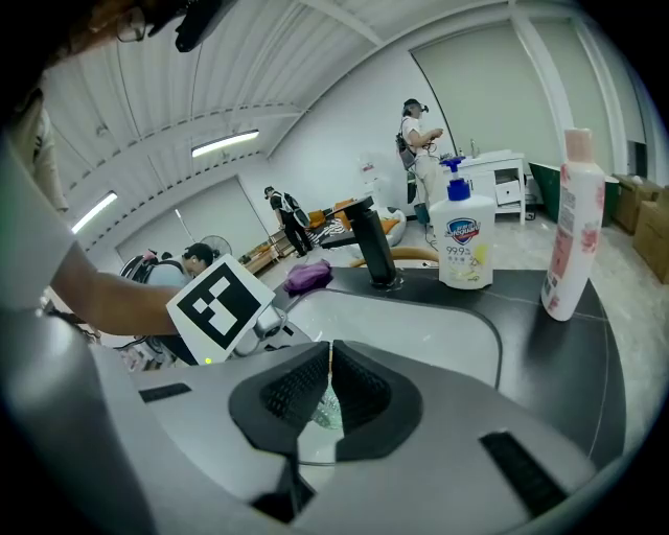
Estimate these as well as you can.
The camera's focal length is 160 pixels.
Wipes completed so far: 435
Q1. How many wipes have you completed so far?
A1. 435 wipes

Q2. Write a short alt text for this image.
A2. A gripper reaches over a sink in a dark countertop, with people working in the room behind.

Q3. Tell me the distance from the camera to the spot at (x=234, y=240). Report lengths in cm.
A3. 365.9

Q4. the spot at (x=254, y=342) further than 30 cm from cam
True or false?
A4. False.

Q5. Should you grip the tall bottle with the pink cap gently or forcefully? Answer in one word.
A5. Gently

Q6. Please tell me the depth of the black faucet located at (x=371, y=246) as seen from the camera. Report lengths in cm.
A6. 29.8

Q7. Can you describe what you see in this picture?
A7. A fisheye view shows gripper jaws over a white sink with a dark faucet, a pump bottle and a tall bottle on the counter, and several people in a large white room beyond.

Q8. Which is at a greater distance from the camera, the purple cloth located at (x=306, y=276) or the spot at (x=396, y=336)?
A8. purple cloth located at (x=306, y=276)

